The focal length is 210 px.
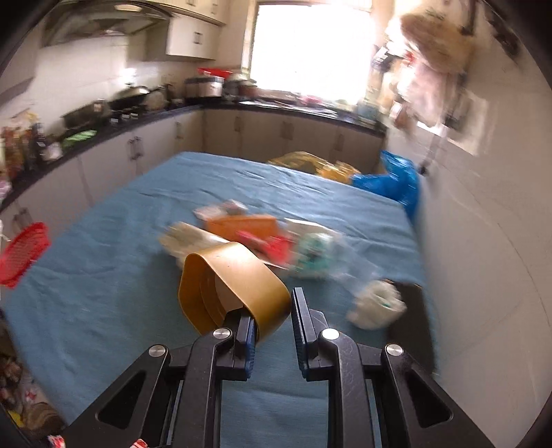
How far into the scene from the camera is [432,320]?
245mm

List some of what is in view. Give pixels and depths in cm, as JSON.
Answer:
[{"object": "held tape roll", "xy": [238, 279], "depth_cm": 10.4}]

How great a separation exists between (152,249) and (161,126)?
48.58 inches

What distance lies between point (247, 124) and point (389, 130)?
104.5cm

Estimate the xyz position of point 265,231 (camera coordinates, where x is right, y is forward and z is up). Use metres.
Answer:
(-0.010, 0.317, 0.009)

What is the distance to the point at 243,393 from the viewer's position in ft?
0.565

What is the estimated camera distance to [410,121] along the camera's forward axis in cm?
75.3

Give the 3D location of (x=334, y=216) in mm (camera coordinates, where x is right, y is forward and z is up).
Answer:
(133, 435, 45)

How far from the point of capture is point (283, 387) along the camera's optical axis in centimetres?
18.1

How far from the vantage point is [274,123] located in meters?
1.418

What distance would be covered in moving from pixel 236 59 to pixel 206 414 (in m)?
2.409

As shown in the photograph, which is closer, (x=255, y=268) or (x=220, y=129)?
(x=255, y=268)

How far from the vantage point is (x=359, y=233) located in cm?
39.8

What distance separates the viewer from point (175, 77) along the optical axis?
1.510 m

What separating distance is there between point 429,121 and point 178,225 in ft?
2.542

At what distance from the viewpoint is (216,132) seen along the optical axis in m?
1.575

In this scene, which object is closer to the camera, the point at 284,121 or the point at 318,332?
the point at 318,332
